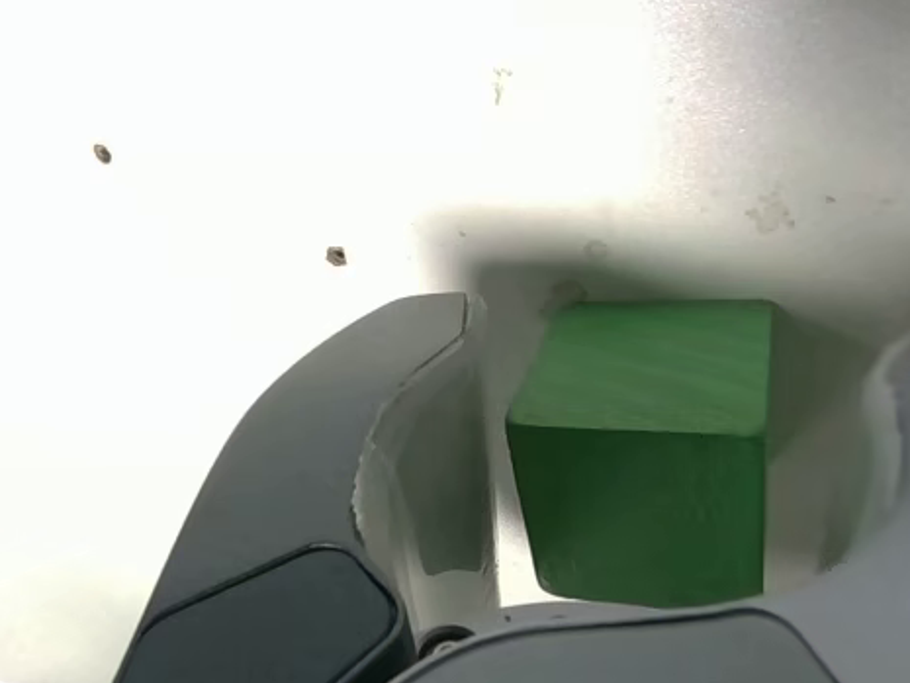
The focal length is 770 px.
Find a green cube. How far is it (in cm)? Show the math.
Position in the image: (640, 411)
Edges: (510, 444), (766, 457)
Apparent span = √((766 - 510)² + (457 - 444)²) = 256 px
Real span ≈ 3.9 cm
Distance from the camera = focal length × real span / apparent span = 770 × 3.9 / 256 = 11.7 cm
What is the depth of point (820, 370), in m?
0.143
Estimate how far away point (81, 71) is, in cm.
15.9
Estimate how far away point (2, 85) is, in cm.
16.8
